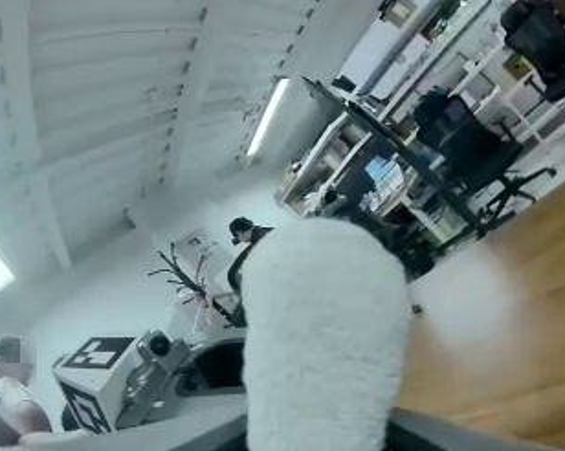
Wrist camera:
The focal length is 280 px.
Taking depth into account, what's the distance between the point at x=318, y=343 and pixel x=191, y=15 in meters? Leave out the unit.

2.73

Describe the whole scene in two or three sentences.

The tilted view shows an indoor workspace with a white ceiling, bright lights and a wooden floor. A fuzzy white object with a rounded end fills the front centre, with a white box bearing black-and-white markers to its left. Desks, shelves and black office chairs are on the right, and people can be seen in the background and at the left edge.

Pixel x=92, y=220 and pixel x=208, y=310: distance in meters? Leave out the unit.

2.06

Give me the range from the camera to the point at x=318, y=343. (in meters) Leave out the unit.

0.07

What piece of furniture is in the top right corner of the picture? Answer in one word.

Chair

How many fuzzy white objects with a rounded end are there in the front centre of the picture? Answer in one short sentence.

There is one fuzzy white object.

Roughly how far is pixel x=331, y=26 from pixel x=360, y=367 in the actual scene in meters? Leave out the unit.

4.12

